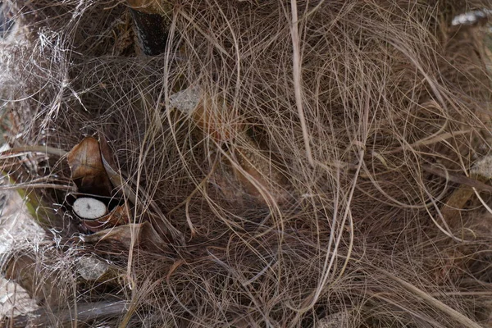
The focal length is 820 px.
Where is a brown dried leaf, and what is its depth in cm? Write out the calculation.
Position in the image: (132, 195)
Edges: (99, 134), (182, 243)
Span in pixels = √((182 - 99)² + (243 - 134)²) = 137 px
True span ≈ 14.5 cm
Distance = focal length × true span / span in pixels = 820 × 14.5 / 137 = 86.8 cm
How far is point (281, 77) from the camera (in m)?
0.87
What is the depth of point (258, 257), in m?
0.86
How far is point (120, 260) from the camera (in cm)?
85.8
